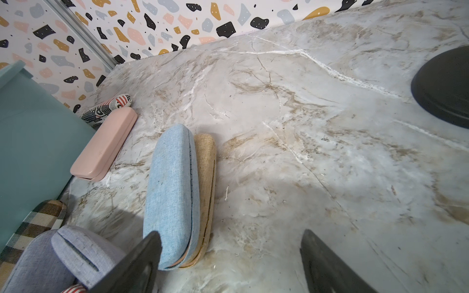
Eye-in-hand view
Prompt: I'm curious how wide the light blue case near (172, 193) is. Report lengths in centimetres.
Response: Approx. 6 cm

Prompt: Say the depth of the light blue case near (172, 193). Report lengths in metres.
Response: Approx. 0.16 m

